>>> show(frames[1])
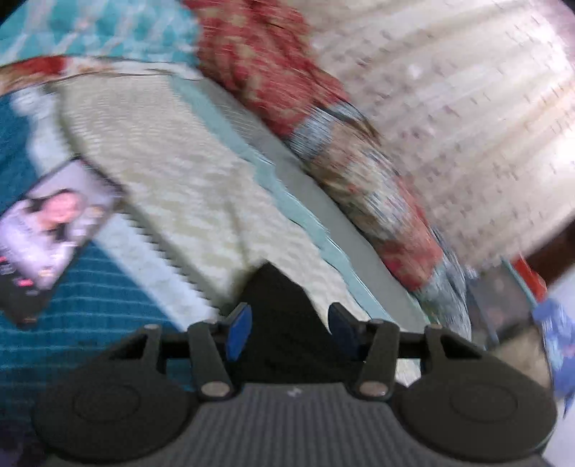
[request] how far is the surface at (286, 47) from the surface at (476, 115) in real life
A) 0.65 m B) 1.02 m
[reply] B)
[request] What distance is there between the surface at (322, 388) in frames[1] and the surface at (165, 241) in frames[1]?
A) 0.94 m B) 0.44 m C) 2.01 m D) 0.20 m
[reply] D)
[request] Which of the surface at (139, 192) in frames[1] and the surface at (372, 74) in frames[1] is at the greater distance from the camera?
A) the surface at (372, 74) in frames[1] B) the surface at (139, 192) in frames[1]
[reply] A)
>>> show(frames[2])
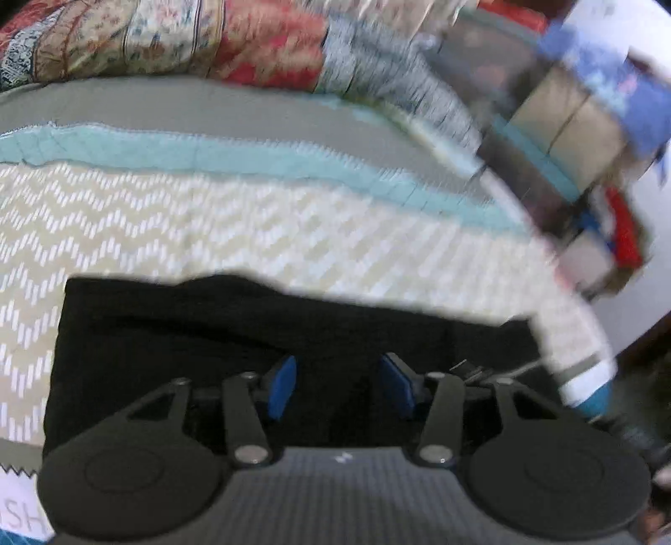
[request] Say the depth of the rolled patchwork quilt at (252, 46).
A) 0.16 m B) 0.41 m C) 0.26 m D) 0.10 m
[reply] B)
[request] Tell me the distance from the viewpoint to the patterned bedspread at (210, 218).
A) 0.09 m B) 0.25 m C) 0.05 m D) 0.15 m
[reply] B)
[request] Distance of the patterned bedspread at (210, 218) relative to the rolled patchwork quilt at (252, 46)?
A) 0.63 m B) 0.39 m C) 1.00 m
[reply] B)
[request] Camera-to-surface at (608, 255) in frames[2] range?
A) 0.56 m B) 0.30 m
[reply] A)
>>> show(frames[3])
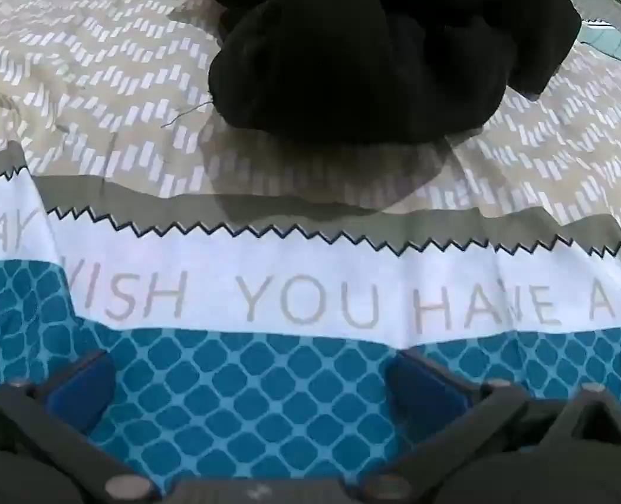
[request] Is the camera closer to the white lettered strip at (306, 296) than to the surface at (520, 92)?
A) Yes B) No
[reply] A)
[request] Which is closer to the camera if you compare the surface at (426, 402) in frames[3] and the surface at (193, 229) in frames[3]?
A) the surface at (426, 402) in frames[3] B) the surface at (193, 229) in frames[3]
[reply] A)
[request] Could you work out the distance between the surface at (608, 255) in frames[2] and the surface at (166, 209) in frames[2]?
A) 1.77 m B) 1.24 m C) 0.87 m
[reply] C)
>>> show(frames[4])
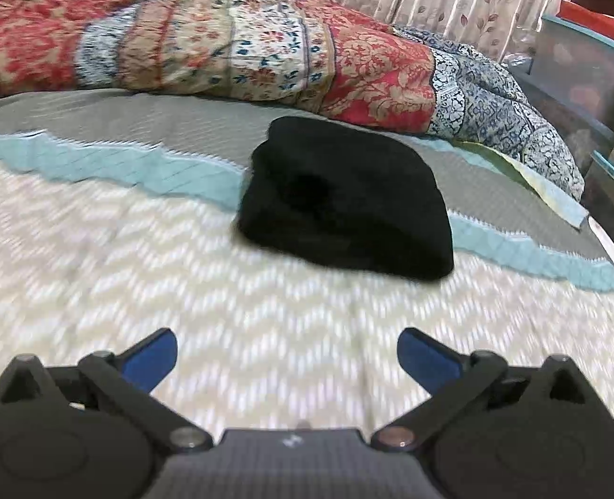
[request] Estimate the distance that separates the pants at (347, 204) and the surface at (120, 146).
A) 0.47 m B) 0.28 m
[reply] B)
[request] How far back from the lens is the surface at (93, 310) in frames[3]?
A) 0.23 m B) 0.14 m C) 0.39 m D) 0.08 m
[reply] B)
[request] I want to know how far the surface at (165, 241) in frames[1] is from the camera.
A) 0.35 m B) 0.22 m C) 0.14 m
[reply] B)
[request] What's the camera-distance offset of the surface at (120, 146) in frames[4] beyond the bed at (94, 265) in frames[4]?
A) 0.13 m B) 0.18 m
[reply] A)
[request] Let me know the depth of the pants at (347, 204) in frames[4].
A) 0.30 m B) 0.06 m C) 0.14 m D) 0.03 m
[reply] A)
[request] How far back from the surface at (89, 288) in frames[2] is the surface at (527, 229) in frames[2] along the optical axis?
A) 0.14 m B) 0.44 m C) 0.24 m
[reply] B)
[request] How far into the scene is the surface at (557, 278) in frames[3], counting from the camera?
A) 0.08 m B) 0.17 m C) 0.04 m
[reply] B)
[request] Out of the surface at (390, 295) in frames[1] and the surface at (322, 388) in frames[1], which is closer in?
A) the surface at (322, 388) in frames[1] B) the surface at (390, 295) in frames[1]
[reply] A)
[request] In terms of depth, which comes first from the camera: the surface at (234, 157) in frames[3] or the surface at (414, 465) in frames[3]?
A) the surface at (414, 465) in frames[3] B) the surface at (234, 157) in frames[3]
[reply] A)
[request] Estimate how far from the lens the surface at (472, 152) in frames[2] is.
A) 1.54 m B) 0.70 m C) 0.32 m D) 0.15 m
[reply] B)
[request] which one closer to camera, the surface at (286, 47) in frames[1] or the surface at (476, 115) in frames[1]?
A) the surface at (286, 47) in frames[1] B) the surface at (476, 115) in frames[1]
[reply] A)
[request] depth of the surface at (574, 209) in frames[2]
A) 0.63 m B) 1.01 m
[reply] A)
